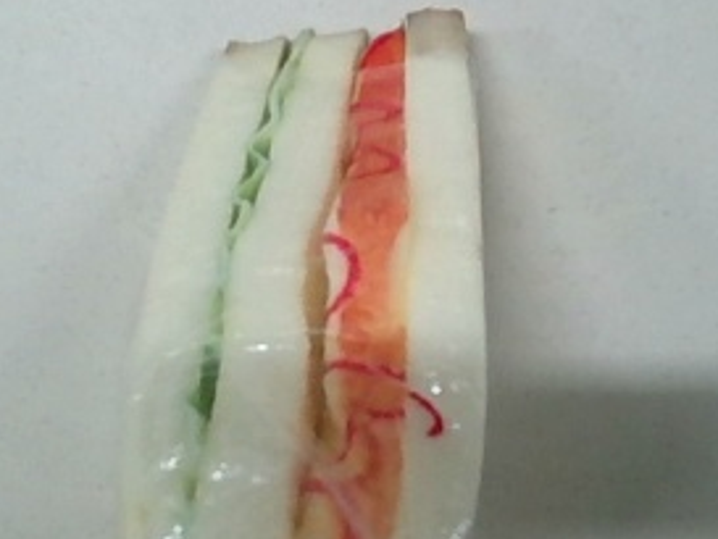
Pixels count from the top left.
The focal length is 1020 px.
Query: Distance of the point at (472, 161) from camera < 0.092 m?
[A] Yes [B] No
Result: B
Query: Distance of the point at (616, 109) from camera < 0.1 m?
[A] No [B] Yes
Result: A
Query: Distance of the point at (380, 138) from camera < 0.082 m?
[A] No [B] Yes
Result: A
Query: Distance of the point at (448, 93) from camera < 0.4 m?
[A] Yes [B] No
Result: A
Query: Distance of the point at (501, 432) from camera < 0.1 m?
[A] No [B] Yes
Result: A
Query: Distance of the point at (253, 461) from camera < 0.2 m?
[A] No [B] Yes
Result: B
